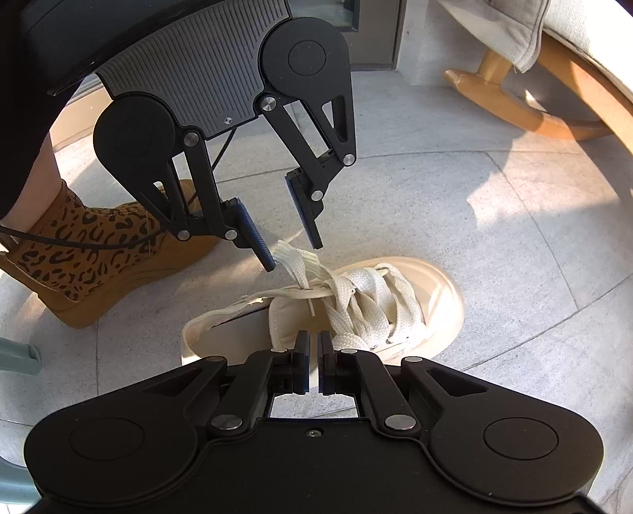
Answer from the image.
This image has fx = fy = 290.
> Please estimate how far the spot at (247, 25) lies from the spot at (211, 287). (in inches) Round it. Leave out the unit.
10
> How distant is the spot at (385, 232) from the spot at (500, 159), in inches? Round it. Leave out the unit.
11
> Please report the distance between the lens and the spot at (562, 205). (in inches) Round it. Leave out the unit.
14
